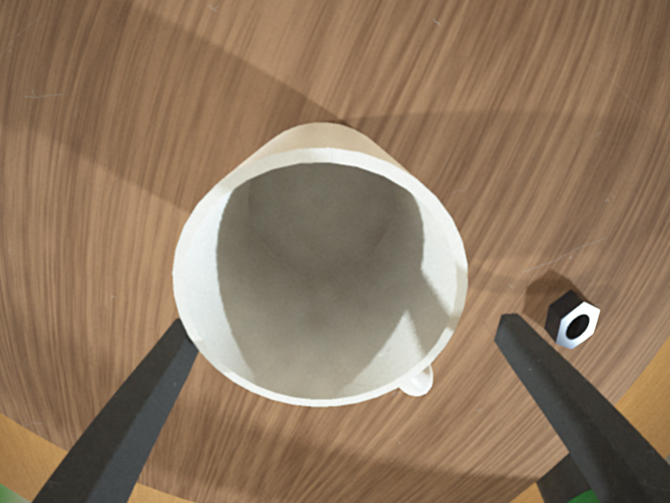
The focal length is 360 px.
Estimate the true distance between the nut at (565, 314) and the mug at (320, 272). Tell me briefly. -> The distance is about 15.1 cm.
Estimate the true distance between the spot at pixel (76, 170) and the spot at pixel (172, 463). Tell me briefly. -> The distance is about 25.8 cm.
Estimate the true distance between the spot at pixel (554, 175) and the spot at pixel (523, 50). Tell me briefly. -> The distance is about 6.8 cm.
Estimate the true distance between the spot at pixel (65, 199) and the spot at pixel (310, 478). Tell me briefly. -> The distance is about 28.3 cm.
Camera-to-spot at pixel (65, 199) range? Tell me briefly. -> Around 16.2 cm.
